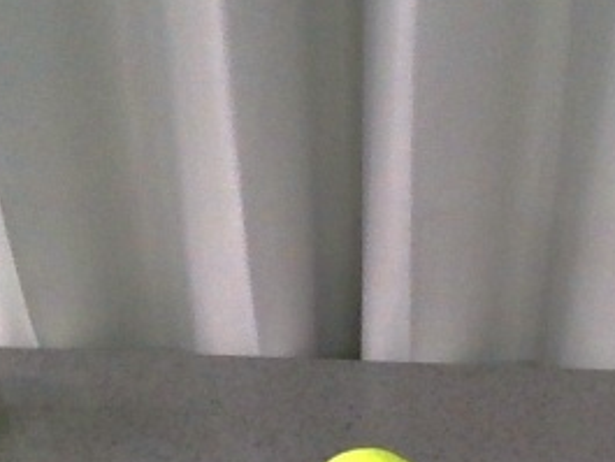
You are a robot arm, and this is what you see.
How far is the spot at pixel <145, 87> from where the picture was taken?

Approx. 65.2 cm

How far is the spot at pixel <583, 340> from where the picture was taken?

Approx. 67.5 cm

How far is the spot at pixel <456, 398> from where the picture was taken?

Approx. 63.8 cm

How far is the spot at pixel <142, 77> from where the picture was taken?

Approx. 65.0 cm

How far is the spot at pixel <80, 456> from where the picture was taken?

Approx. 58.6 cm

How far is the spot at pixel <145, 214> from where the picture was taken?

Approx. 70.0 cm

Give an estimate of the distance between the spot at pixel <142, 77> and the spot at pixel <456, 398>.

Approx. 30.6 cm

